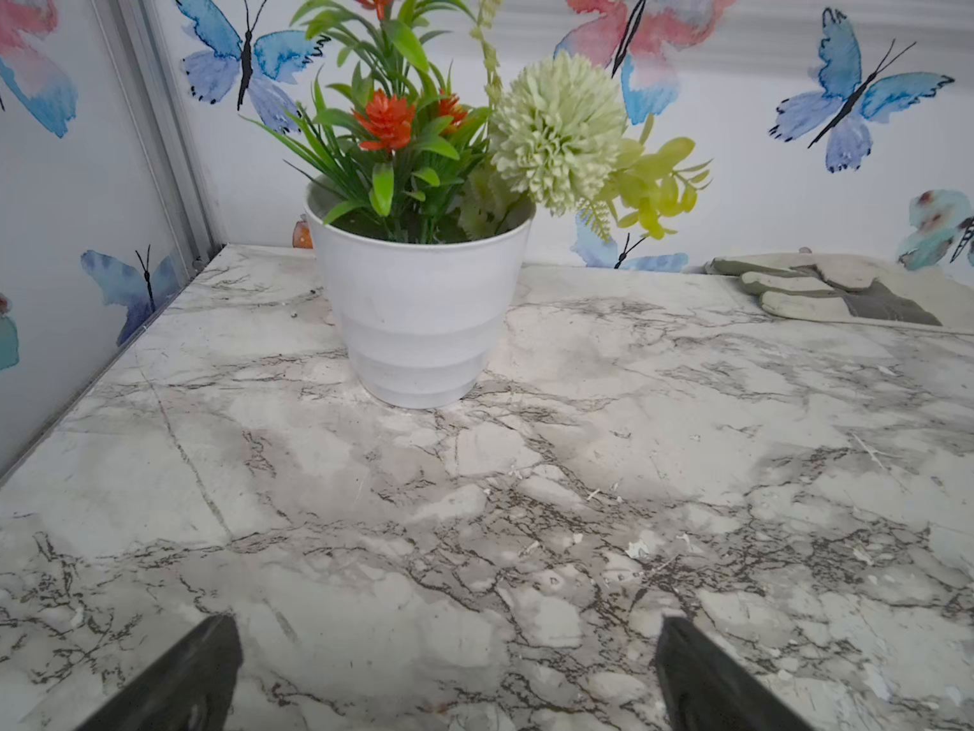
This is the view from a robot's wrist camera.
Q1. Say whether the arm needs to shift left or right to align with the white flower pot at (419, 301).
A1. left

Q2. Moving forward 300 millimetres along where it's aimed, does the hand stay short of the white flower pot?
A2. no

